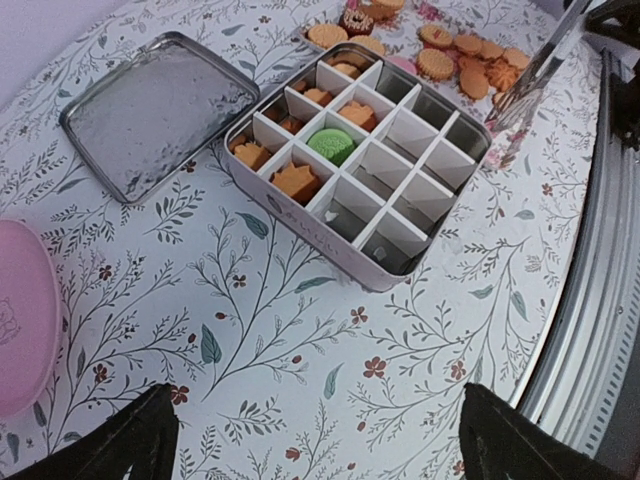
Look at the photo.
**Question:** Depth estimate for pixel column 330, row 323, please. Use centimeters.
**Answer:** Approximately 27.3 cm.

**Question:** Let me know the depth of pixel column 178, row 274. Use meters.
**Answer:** Approximately 0.274 m.

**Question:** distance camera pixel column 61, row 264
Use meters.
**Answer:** Approximately 0.265 m.

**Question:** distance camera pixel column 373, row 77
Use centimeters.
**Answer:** Approximately 31.1 cm.

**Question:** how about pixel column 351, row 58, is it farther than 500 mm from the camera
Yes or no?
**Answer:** No.

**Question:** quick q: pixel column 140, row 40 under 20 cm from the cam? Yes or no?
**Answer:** No.

